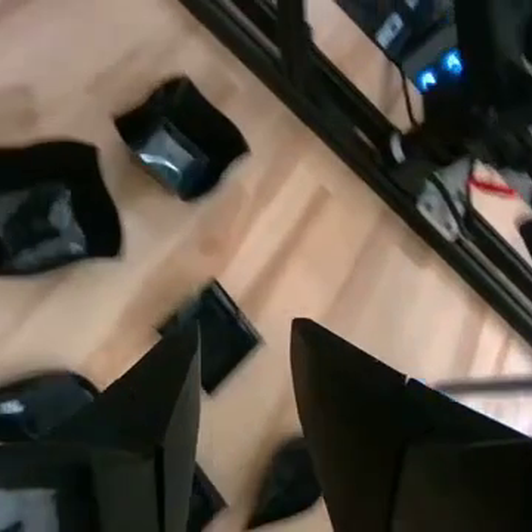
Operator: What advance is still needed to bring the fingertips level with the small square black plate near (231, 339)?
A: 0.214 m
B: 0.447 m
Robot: A
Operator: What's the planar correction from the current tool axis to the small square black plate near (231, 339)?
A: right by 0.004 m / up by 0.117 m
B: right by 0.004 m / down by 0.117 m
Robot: B
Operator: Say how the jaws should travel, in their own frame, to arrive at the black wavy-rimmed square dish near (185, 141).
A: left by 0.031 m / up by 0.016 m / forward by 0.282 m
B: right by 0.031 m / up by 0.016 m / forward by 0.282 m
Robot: A
